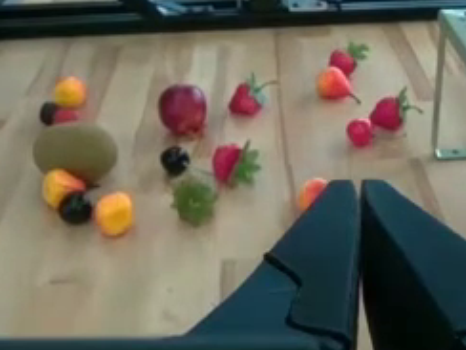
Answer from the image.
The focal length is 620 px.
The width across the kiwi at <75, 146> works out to 42 mm.
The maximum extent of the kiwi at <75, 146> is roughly 69 mm.
